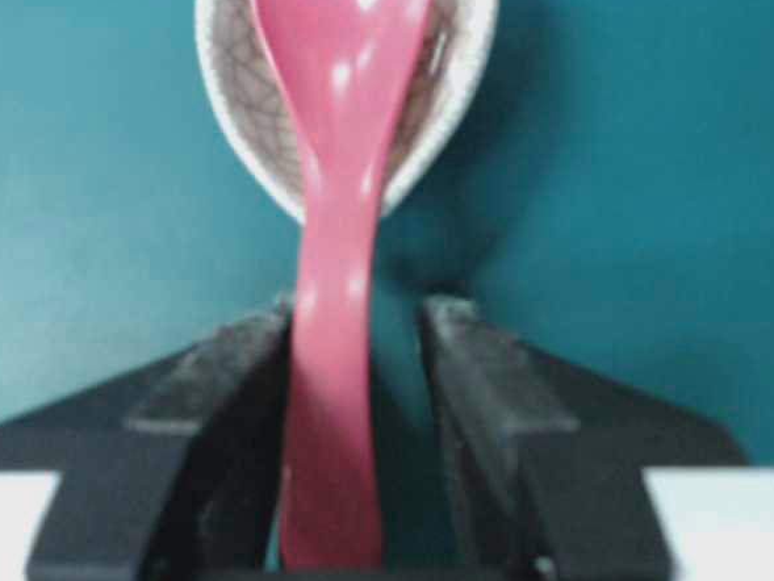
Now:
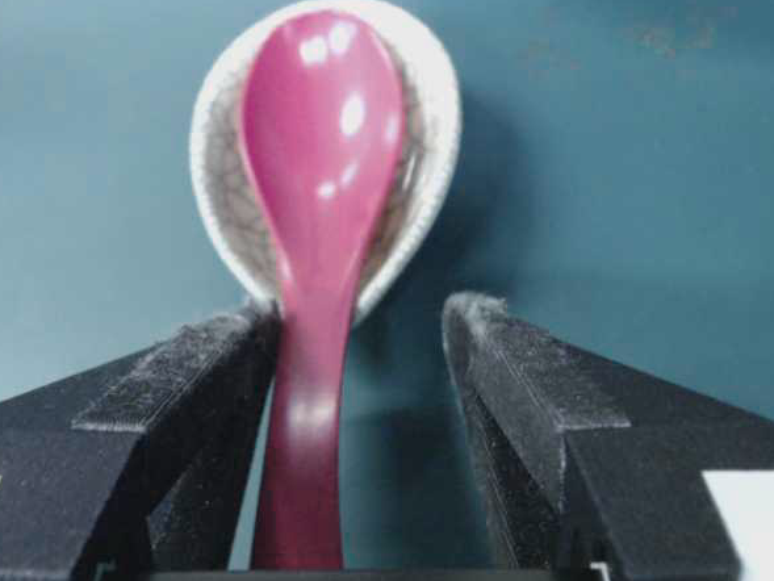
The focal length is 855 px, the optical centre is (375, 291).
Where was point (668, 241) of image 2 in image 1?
[708, 144]
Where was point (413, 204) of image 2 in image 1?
[440, 92]
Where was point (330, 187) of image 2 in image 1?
[350, 68]
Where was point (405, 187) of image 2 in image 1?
[431, 71]
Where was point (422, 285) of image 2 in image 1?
[442, 179]
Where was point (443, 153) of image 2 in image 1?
[476, 38]
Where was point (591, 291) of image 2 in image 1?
[623, 195]
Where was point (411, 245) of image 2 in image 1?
[438, 141]
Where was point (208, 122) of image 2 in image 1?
out of view
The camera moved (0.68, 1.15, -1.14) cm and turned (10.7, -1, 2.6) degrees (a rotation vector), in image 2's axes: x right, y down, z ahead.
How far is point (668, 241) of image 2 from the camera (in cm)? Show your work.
Match in image 1: (708, 144)
Lens distortion: small
With the camera's turn undone = (708, 144) rotated by (-10.7, 1, -2.6) degrees = (716, 290)
Shift in y = 290 - 241 = 49 px
Pixels from centre = 290 - 291 = -1 px
Depth = (focal length * move down - pixels from centre * move ahead) / shift = (855 * 1.15 - (-1) * (-1.14)) / 49 = (983.25 - 1.14) / 49 = 982.11 / 49 = 20.0 cm
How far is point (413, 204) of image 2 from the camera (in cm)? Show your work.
Match in image 1: (440, 92)
Lens distortion: small
With the camera's turn undone = (440, 92) rotated by (-10.7, 1, -2.6) degrees = (448, 252)
Shift in y = 252 - 204 = 48 px
Pixels from centre = 252 - 291 = -39 px
Depth = (focal length * move down - pixels from centre * move ahead) / shift = (855 * 1.15 - (-39) * (-1.14)) / 48 = (983.25 - 44.46) / 48 = 938.79 / 48 = 19.6 cm
